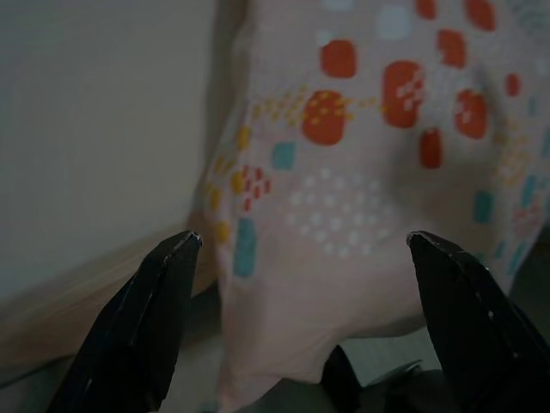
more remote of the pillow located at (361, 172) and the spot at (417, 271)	The pillow located at (361, 172).
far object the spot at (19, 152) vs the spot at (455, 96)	The spot at (19, 152).
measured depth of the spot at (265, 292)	0.223 m.
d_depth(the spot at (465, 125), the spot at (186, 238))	0.157 m.
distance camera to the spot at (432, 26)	0.254 m.
